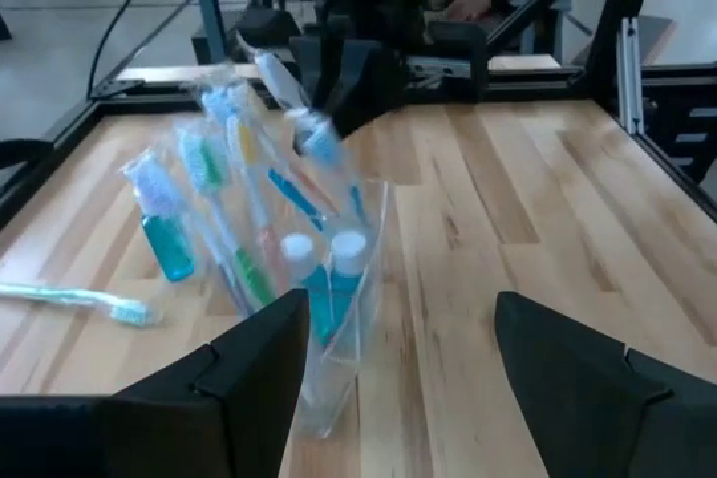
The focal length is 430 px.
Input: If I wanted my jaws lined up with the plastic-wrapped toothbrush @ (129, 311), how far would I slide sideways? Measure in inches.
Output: Left 7.9 inches
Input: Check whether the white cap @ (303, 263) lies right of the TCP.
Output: No
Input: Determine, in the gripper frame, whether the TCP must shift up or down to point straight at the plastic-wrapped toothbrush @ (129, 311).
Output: Down
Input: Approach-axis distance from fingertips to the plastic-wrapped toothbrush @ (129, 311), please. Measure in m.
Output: ~0.207 meters
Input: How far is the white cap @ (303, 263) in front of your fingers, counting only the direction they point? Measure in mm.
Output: ~154 millimeters
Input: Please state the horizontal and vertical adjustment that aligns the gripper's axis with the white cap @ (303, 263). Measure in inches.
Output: Left 2.0 inches and down 2.0 inches
